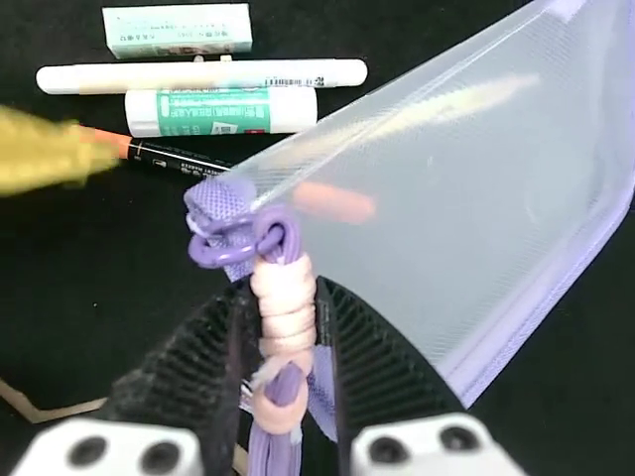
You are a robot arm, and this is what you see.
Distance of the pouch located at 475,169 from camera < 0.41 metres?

Yes.

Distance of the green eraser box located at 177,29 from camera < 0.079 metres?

No.

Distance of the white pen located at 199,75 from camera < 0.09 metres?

No.

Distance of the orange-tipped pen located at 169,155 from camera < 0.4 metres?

Yes.

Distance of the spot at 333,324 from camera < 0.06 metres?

No.

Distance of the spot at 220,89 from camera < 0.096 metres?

No.

